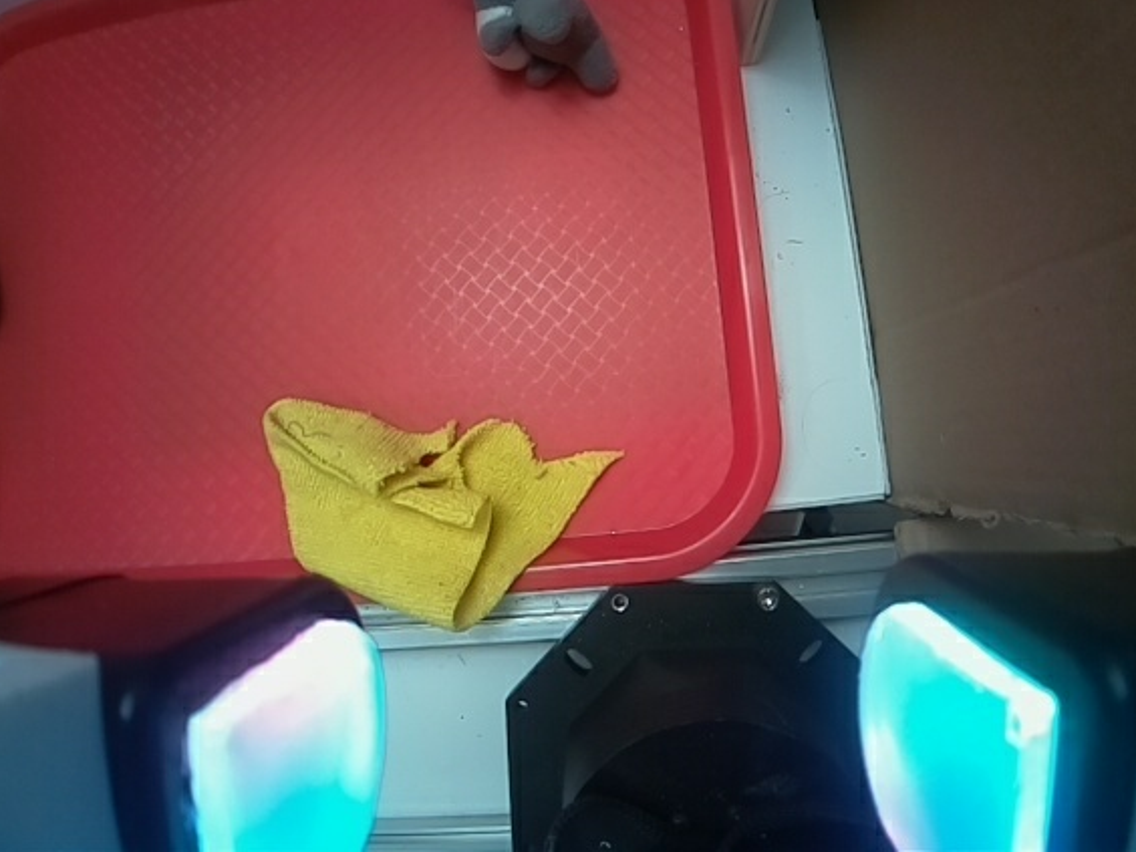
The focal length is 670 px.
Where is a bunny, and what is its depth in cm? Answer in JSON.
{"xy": [534, 25], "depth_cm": 27.8}
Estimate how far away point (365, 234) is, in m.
0.317
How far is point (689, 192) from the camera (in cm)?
31.6
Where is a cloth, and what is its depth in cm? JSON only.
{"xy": [426, 500], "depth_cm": 29.4}
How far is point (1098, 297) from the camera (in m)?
0.160
